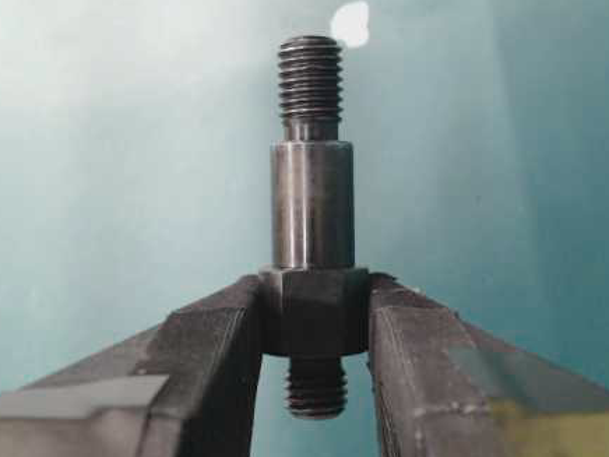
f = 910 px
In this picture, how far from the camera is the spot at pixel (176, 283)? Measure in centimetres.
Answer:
In this image, the depth of the spot at pixel (176, 283) is roughly 23.4 centimetres.
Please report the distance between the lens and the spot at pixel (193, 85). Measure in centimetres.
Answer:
From the lens, the spot at pixel (193, 85) is about 25.8 centimetres away.
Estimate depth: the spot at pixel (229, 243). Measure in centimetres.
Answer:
The camera sees the spot at pixel (229, 243) at a depth of 23.6 centimetres.
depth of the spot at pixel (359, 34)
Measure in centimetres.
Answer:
The spot at pixel (359, 34) appears at a camera distance of 25.8 centimetres.
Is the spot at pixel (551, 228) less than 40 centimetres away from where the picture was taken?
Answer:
Yes
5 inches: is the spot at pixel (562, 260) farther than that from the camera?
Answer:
Yes
